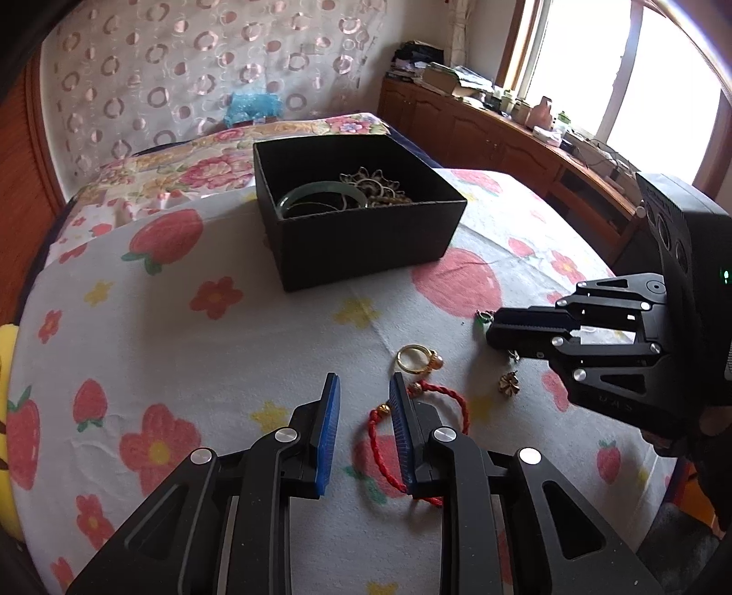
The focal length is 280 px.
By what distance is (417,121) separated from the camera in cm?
155.8

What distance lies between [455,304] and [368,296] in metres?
0.06

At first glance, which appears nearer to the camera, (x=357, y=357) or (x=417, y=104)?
(x=357, y=357)

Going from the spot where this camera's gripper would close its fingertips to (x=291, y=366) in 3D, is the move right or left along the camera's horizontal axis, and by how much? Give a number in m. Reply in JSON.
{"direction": "left", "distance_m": 0.040}

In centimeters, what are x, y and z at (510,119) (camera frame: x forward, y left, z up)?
(120.1, -84.7, 112.1)

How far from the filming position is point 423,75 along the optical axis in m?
1.33

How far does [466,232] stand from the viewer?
24.9cm

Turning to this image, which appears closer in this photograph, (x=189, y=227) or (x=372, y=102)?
(x=189, y=227)

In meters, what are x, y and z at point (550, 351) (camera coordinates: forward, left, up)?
(0.134, -0.104, -0.023)

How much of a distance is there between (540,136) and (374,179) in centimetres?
130.3

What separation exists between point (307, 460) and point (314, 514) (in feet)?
0.19

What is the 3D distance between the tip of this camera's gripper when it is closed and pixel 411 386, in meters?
0.03

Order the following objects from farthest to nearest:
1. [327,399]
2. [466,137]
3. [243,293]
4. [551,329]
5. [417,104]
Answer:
[417,104] → [466,137] → [243,293] → [551,329] → [327,399]

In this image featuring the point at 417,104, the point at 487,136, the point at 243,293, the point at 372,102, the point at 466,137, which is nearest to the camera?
the point at 243,293

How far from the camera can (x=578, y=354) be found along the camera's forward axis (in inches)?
4.51

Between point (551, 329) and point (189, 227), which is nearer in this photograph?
point (551, 329)

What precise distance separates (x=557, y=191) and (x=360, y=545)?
1.39 m

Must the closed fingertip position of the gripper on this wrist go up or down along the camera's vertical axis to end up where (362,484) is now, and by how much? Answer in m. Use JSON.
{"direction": "down", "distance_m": 0.047}

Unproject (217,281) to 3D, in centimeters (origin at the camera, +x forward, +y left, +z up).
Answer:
(17.3, 10.2, 2.0)

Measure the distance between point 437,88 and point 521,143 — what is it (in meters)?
0.72

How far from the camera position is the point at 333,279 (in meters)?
0.18

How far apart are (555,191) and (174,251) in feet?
4.52

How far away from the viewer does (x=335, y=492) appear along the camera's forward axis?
11.2cm

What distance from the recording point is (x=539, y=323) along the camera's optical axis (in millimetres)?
157

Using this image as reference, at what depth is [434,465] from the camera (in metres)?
0.07

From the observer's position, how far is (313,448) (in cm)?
7.4

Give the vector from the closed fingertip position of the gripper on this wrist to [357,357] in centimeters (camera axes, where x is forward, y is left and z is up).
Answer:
(2.6, 0.4, 0.9)
